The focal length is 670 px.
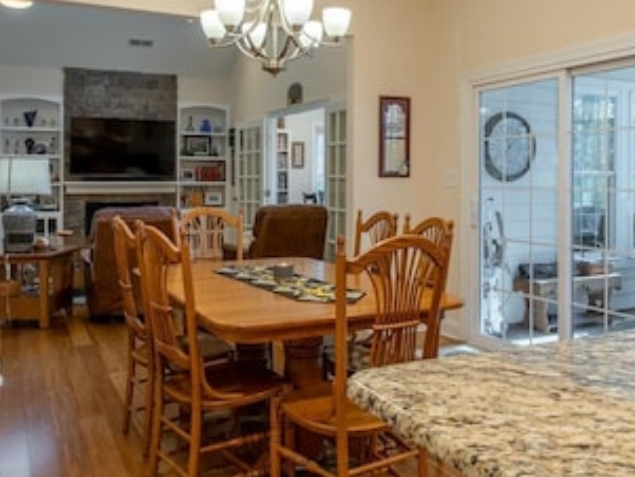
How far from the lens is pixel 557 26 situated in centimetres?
397

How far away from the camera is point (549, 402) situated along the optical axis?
98 centimetres

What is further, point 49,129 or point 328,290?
point 49,129

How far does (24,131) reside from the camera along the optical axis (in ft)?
27.2

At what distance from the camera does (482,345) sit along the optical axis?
4.80 m

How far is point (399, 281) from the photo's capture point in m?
2.23

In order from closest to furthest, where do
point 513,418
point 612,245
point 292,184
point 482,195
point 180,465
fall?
point 513,418 → point 180,465 → point 612,245 → point 482,195 → point 292,184

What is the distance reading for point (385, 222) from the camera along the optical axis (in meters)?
3.79

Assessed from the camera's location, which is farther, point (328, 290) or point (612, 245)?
point (612, 245)

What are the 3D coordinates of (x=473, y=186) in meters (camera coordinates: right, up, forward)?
(1.14, 0.39, 4.80)

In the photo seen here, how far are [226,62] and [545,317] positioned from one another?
6038 millimetres

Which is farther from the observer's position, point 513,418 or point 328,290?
point 328,290

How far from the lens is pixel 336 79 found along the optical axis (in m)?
6.14

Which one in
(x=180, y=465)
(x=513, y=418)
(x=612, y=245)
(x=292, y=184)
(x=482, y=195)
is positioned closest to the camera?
(x=513, y=418)

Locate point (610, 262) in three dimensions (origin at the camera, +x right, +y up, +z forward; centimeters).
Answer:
(171, -13, 387)

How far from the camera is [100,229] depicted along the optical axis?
5.28 meters

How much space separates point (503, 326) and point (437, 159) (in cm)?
134

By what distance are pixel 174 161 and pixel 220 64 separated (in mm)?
1463

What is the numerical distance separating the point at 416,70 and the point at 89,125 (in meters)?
4.99

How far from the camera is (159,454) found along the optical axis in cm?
272

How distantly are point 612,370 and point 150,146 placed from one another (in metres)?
8.24

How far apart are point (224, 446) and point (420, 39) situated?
3.64 metres

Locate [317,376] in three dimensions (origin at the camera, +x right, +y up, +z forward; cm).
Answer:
(0, -53, 265)
